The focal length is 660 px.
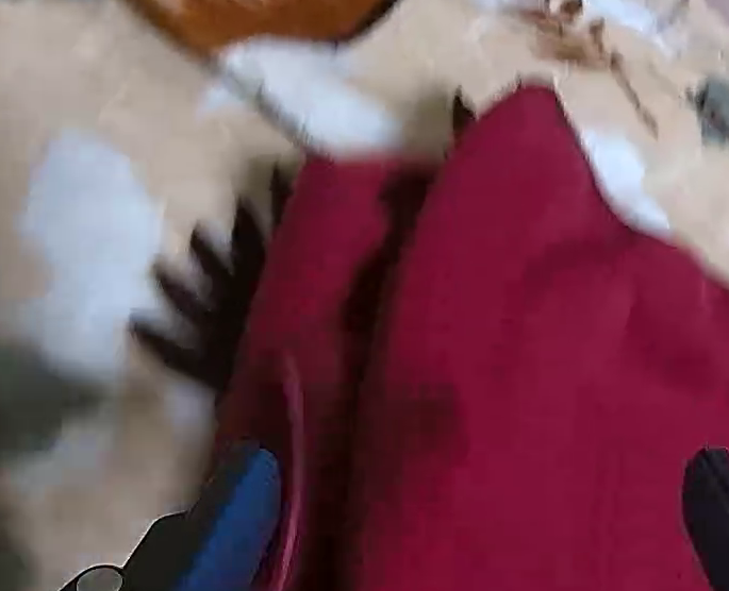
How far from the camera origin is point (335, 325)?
0.540 ft

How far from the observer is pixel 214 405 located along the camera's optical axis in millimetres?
178

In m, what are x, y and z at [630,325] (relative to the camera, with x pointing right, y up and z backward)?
(0.097, -0.011, -0.227)

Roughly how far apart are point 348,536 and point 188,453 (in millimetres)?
50

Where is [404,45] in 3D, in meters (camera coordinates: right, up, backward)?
(0.014, 0.103, -0.256)

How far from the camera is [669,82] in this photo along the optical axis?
14.56 inches

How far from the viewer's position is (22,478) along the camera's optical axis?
5.70 inches

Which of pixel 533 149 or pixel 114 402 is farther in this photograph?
pixel 533 149

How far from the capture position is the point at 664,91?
12.50 inches

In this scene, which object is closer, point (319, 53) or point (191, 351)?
point (191, 351)

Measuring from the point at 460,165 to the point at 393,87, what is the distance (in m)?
0.07

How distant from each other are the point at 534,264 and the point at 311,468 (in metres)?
0.10

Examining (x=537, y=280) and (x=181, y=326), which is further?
(x=537, y=280)

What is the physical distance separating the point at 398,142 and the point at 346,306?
0.09 meters

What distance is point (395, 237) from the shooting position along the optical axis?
0.18 metres

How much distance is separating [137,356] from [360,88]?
12.4 centimetres

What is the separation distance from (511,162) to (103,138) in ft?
0.42

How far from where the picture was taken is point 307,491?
14.5 cm

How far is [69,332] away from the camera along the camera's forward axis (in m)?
0.16

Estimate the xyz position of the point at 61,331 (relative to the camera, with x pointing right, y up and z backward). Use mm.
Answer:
(-82, -9, -164)

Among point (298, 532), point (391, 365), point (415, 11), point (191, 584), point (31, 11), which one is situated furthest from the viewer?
point (415, 11)

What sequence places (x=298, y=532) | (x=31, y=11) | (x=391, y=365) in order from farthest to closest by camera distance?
(x=31, y=11) > (x=391, y=365) > (x=298, y=532)

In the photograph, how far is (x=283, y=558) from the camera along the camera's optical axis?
135 mm
